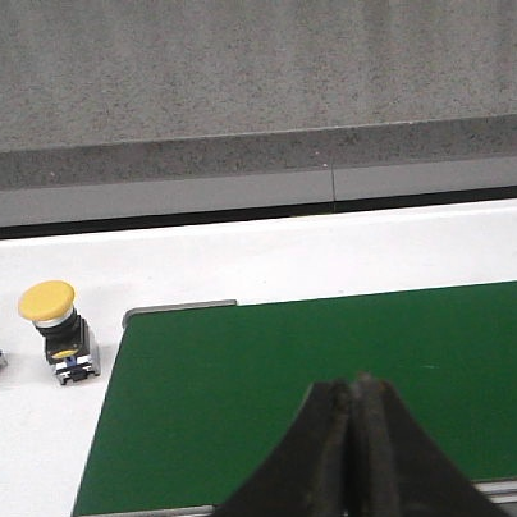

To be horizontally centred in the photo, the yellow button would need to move right.
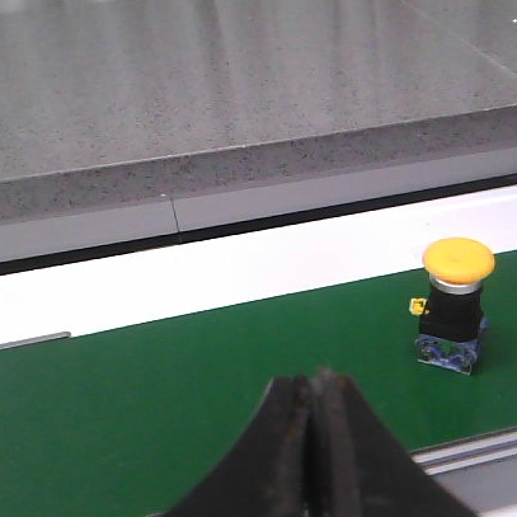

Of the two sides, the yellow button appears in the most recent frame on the right.
